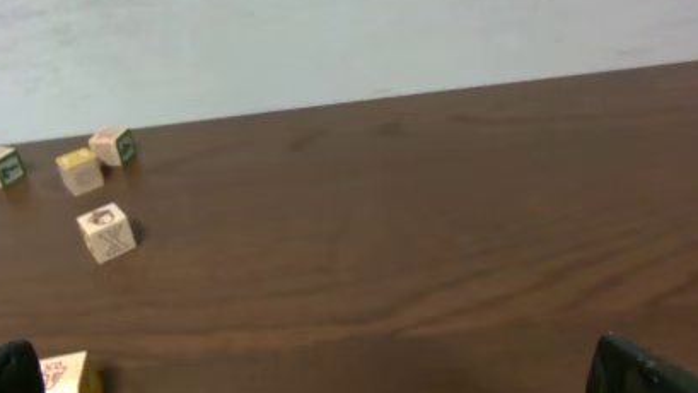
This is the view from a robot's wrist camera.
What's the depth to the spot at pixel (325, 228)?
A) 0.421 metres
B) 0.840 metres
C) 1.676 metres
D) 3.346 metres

A

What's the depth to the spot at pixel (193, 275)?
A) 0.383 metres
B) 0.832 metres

A

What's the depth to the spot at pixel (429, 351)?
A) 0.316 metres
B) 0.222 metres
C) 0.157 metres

A

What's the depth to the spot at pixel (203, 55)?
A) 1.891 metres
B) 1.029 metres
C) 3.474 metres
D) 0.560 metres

D

